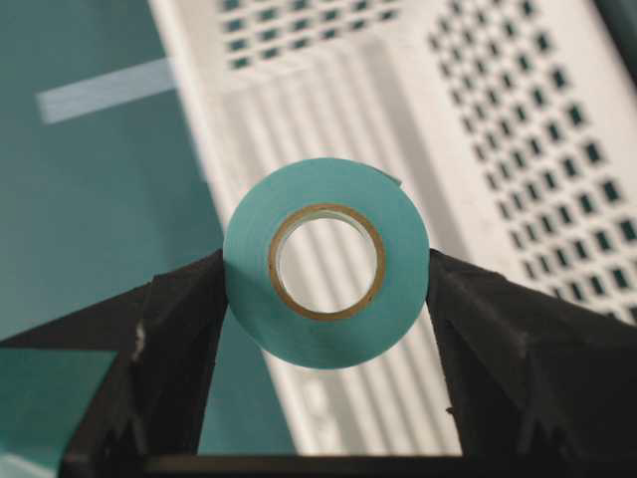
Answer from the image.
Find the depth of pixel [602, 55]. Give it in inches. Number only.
8.5
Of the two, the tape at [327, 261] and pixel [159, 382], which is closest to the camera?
pixel [159, 382]
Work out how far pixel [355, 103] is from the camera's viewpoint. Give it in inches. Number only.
13.4
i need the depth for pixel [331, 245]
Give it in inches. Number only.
12.8
